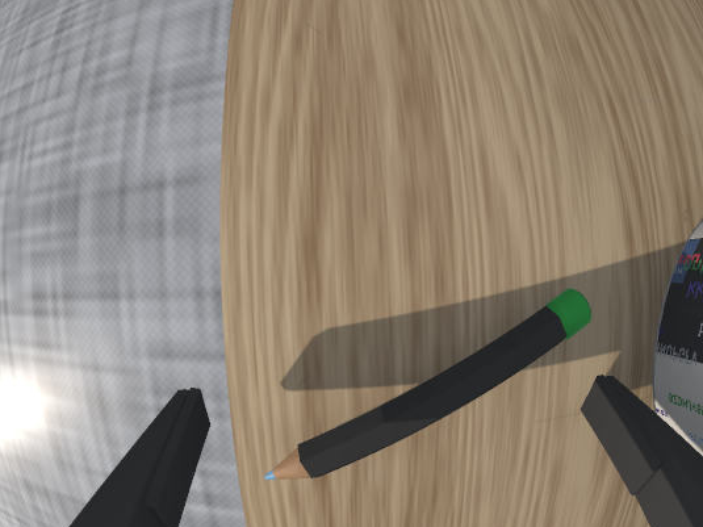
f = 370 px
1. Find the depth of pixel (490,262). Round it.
I'd say 9cm.
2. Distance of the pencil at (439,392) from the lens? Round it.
Close to 8cm.
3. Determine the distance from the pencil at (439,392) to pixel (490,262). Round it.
Roughly 3cm in a straight line.
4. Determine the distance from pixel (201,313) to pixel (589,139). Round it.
Roughly 12cm.
